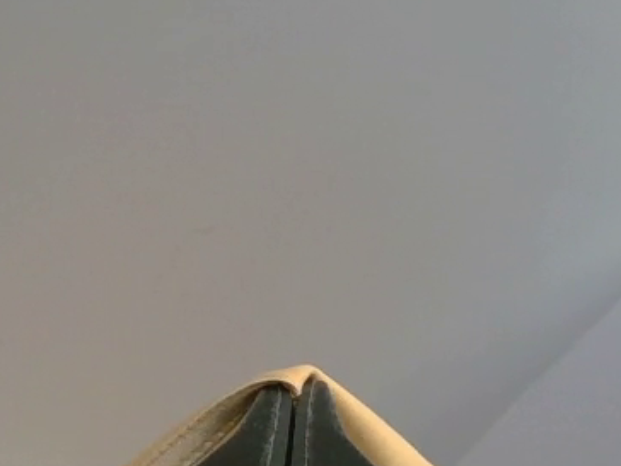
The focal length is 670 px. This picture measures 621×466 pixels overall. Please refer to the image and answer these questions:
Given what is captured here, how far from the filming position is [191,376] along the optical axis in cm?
52.4

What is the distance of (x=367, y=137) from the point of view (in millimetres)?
491

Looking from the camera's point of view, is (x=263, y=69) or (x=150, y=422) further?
(x=150, y=422)

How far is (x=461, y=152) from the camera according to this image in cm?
56.6

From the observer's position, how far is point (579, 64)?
589 mm

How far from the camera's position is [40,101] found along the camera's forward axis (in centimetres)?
33.9

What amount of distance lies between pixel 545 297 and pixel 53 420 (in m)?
0.604

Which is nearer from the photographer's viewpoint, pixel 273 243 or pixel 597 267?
pixel 273 243

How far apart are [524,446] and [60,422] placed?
71.2cm

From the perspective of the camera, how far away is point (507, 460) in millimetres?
956

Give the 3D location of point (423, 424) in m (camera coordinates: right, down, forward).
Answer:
(0.150, 0.252, 0.857)

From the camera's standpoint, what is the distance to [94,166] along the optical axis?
1.231ft

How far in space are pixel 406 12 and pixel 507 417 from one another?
2.360 feet

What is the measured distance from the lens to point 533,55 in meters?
0.547

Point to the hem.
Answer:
[365,437]

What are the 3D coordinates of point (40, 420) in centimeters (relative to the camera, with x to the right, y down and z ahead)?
(-18.9, 13.1, 45.8)

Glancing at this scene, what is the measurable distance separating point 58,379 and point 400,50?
1.047 ft

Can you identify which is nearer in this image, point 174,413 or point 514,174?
point 174,413
